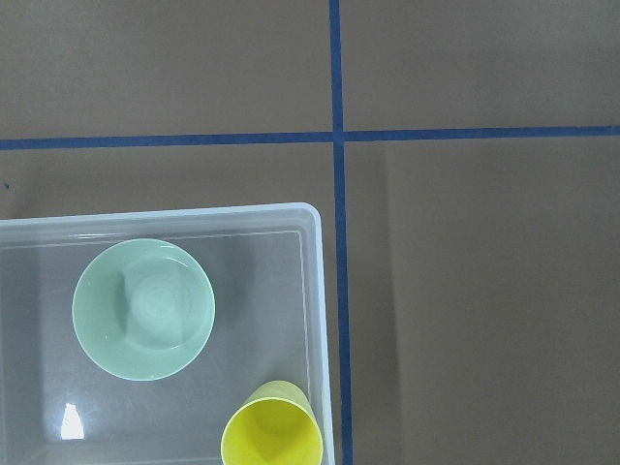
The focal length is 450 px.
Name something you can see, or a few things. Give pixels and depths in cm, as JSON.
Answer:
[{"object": "yellow cup", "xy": [272, 439], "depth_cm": 41.0}, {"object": "mint-green bowl", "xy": [143, 308], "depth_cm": 42.3}, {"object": "translucent white box", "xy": [317, 292], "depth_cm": 33.9}]

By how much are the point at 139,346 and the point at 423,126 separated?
34.0 cm

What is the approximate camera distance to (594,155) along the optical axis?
0.43 m

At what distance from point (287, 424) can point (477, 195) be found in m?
0.28

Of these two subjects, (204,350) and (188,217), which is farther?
(204,350)

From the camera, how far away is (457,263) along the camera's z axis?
42.8cm

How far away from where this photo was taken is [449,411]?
42.3 centimetres

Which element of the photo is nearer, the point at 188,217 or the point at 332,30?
the point at 188,217

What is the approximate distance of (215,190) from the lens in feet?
1.41

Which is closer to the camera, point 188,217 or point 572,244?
point 188,217

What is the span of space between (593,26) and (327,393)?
16.83 inches

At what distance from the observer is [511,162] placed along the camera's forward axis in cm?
43.2

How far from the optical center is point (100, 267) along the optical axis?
1.322 feet

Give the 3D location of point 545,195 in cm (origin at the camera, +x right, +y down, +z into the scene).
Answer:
(22.5, -3.8, 43.1)

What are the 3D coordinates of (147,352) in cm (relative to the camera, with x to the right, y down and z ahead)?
(-15.0, 10.8, 41.6)

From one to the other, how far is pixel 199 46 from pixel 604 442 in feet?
1.77

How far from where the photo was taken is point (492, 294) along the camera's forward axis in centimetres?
42.8

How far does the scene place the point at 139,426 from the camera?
420mm
